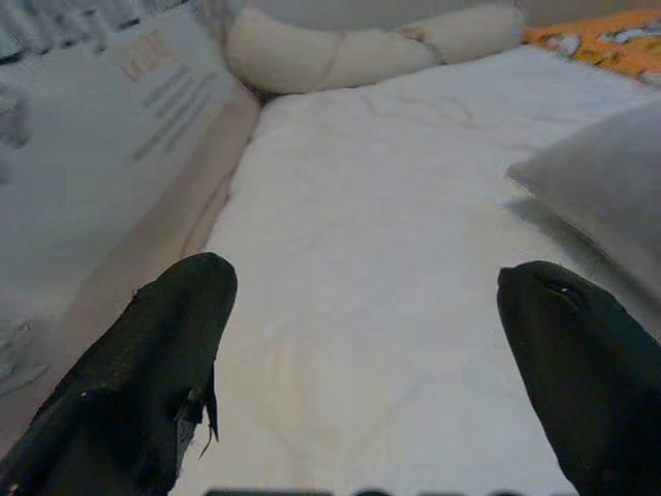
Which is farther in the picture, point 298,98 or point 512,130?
point 298,98

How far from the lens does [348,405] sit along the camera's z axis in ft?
1.060

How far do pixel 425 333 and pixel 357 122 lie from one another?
0.552m

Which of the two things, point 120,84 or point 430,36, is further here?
point 430,36

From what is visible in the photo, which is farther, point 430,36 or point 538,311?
point 430,36

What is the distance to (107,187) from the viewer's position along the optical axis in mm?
445

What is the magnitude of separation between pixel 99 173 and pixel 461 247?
388 mm

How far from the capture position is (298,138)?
31.56 inches

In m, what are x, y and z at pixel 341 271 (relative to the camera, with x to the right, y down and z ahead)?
(0.009, 0.024, 0.457)

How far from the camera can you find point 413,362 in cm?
34.5

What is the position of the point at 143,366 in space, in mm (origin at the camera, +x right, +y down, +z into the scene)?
(-28, 17, 62)

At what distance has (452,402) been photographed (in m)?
0.310

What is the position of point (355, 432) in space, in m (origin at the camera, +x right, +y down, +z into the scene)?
(0.017, 0.132, 0.304)

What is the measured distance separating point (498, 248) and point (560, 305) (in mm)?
390

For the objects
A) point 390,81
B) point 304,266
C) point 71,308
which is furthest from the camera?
point 390,81

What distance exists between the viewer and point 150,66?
23.38 inches

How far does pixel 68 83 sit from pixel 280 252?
0.924 feet

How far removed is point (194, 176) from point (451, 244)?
1.275ft

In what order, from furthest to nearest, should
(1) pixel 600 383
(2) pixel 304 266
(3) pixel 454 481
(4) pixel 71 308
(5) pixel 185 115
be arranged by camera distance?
(5) pixel 185 115, (2) pixel 304 266, (4) pixel 71 308, (3) pixel 454 481, (1) pixel 600 383

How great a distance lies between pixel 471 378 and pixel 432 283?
11.5 centimetres

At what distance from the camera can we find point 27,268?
0.331m

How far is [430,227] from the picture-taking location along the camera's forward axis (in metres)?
0.495

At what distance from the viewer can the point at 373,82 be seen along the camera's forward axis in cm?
101.4
